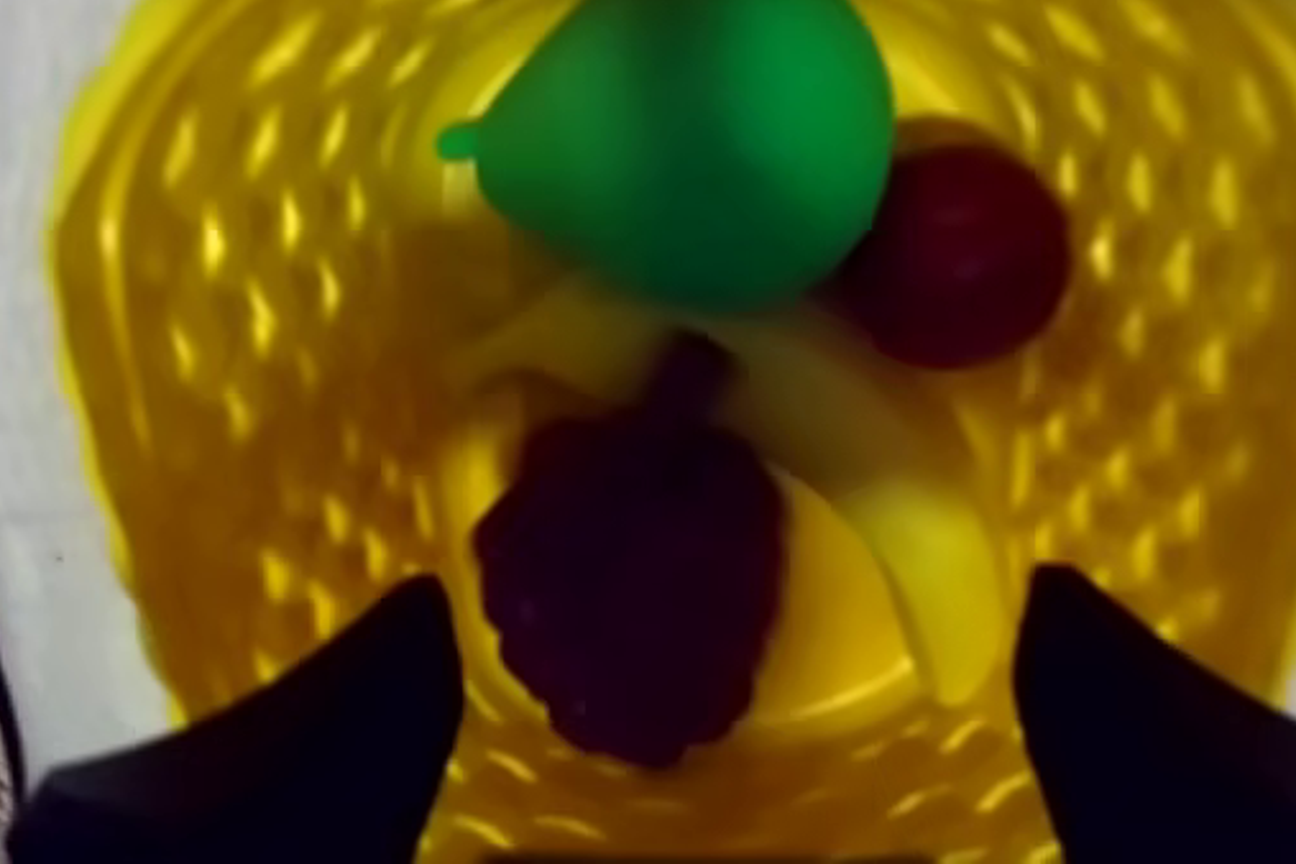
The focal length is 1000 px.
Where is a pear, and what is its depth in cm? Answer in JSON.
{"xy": [696, 121], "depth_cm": 15.2}
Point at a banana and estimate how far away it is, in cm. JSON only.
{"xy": [913, 517], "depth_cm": 21.0}
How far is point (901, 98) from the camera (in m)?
0.200
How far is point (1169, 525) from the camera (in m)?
0.180
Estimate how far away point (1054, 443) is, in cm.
21.5
